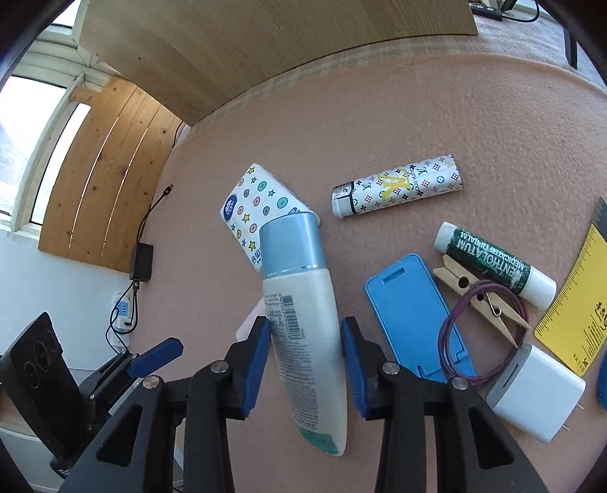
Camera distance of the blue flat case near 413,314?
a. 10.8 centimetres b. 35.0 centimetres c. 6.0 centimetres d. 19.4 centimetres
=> a.
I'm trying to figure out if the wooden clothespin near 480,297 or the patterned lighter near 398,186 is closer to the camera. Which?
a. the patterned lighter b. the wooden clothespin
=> b.
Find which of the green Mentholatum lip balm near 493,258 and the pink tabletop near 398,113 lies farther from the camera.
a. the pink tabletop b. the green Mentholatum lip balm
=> a.
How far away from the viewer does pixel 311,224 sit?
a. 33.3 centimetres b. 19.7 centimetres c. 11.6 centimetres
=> c.
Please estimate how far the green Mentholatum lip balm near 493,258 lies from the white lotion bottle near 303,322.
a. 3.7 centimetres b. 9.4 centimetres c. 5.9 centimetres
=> b.
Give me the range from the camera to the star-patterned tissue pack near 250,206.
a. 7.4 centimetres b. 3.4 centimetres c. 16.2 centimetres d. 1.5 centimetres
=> c.
